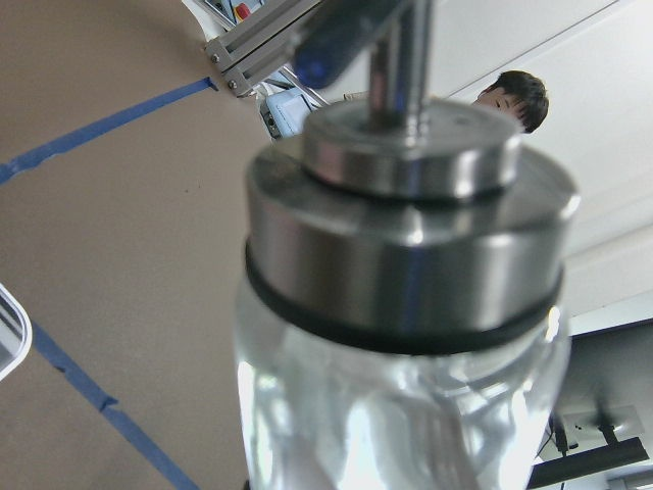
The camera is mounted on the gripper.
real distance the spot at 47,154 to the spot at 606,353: 0.831m
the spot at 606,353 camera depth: 0.776m
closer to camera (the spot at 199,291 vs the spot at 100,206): the spot at 100,206
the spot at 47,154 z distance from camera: 0.293m
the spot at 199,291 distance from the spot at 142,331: 0.067m
